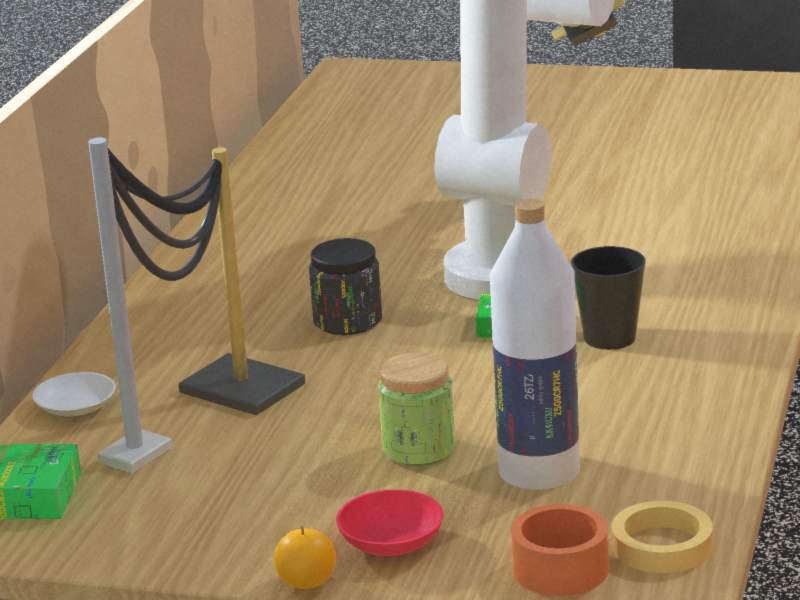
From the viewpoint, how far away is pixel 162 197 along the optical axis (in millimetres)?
2460

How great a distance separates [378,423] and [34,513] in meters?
0.407

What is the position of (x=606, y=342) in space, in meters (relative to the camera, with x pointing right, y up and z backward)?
(0.247, -0.051, -2.690)

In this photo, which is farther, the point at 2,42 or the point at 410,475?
the point at 2,42

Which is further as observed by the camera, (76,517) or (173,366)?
(173,366)

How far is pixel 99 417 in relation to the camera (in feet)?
8.569

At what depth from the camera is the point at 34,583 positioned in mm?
2299

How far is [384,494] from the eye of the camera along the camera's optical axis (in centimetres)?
235.6

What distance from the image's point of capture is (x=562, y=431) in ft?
7.811

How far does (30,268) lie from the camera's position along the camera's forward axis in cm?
276.5

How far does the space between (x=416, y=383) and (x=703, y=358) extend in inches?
16.47

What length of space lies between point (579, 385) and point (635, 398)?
73 millimetres

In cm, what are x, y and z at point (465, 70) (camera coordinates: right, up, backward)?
(8.0, 28.2, -276.7)

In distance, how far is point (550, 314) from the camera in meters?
2.318

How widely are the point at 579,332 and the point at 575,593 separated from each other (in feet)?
1.931

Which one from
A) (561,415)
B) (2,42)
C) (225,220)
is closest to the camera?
(561,415)

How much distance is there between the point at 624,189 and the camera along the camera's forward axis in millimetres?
3147
